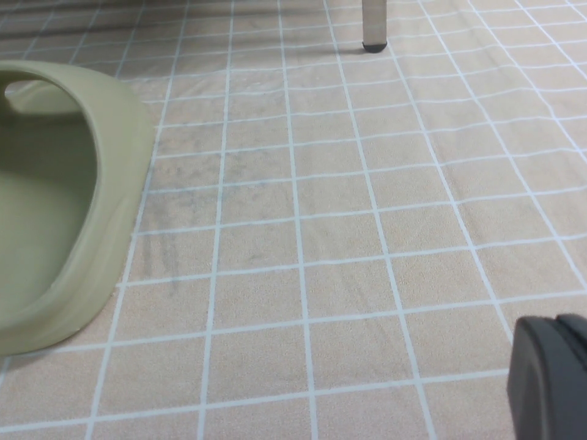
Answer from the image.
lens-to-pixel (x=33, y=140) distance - 39.3 centimeters
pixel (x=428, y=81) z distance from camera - 44.9 centimeters
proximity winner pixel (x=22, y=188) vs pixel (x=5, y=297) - pixel (x=5, y=297)
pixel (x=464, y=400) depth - 23.8 centimeters
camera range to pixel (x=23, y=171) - 36.5 centimeters
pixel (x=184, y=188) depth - 36.9 centimeters
